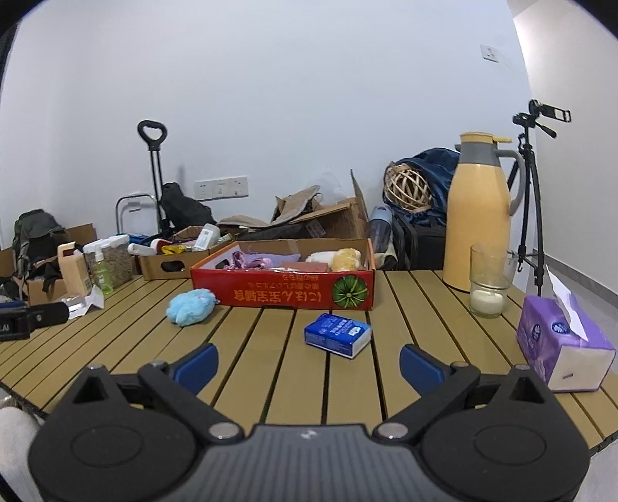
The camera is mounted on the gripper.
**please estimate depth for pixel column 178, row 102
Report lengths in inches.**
41.3 in.

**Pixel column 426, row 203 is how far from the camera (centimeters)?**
95.2 cm.

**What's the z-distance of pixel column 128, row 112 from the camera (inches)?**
41.9 in.

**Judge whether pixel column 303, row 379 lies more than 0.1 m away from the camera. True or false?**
True.

